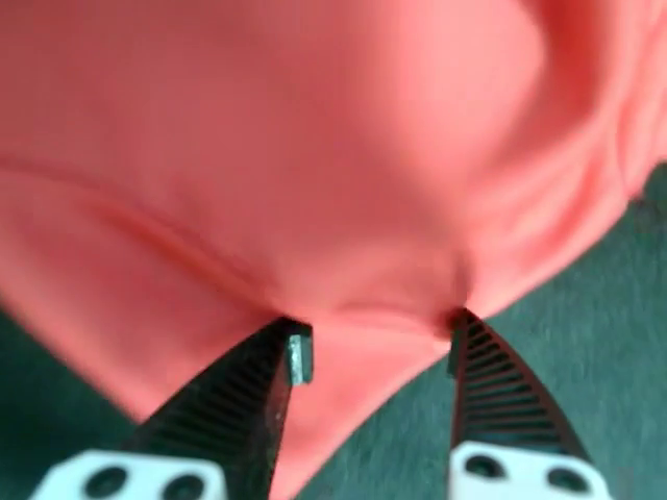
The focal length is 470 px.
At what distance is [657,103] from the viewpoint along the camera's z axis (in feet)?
0.37

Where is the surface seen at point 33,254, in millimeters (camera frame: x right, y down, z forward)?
(-80, 3, 129)

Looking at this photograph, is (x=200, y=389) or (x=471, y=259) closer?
(x=200, y=389)

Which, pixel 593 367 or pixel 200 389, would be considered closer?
pixel 200 389

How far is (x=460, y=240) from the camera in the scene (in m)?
0.13

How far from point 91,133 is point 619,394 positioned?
0.17 metres

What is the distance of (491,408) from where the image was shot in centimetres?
8.7

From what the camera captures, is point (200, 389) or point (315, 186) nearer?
point (200, 389)

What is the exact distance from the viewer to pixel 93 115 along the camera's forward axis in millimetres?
120

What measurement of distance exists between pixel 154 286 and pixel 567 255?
0.374 feet

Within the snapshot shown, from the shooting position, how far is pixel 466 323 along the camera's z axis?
11.8 centimetres

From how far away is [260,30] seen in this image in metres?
0.11

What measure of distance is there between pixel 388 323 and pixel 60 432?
0.11 metres

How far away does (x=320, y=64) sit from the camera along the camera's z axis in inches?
4.54

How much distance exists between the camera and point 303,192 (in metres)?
0.13

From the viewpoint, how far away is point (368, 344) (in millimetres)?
134

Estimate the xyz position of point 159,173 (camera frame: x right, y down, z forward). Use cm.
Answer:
(-4.4, -1.8, 12.5)

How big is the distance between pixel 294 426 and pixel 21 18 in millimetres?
131

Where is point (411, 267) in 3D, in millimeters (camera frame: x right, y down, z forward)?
(23, 6, 131)

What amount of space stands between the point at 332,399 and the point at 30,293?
9.1cm

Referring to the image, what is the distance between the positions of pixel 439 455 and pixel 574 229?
0.09 meters
